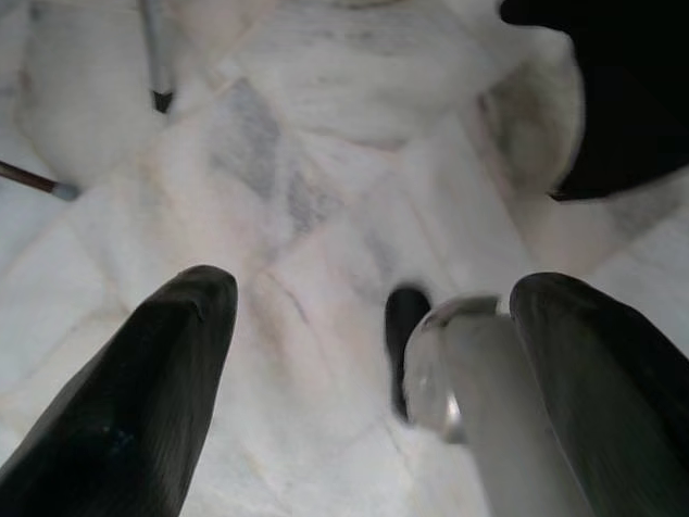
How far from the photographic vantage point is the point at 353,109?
2.185ft

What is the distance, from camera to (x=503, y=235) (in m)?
0.640

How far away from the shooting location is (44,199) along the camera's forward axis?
2.260ft

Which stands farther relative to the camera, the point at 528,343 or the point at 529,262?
the point at 529,262

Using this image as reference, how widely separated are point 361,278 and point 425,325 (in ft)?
0.986

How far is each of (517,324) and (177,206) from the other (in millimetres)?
648

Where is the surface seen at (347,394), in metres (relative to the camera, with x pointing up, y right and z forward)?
(-0.198, 0.004, 0.636)

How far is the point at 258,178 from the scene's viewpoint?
26.25 inches

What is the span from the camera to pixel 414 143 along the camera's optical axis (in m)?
0.657

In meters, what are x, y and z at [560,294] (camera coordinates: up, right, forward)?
(-0.007, 0.041, 0.083)

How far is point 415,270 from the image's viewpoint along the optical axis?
0.642 meters

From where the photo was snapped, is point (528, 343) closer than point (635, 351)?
No

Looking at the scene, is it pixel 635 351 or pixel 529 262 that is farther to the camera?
pixel 529 262

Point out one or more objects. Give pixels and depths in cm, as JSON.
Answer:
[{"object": "marble floor", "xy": [302, 181], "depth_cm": 66.2}]

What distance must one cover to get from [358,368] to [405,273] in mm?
155

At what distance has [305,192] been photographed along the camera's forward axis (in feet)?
2.167

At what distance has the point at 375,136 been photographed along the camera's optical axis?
0.661m

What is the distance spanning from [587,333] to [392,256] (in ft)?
1.890
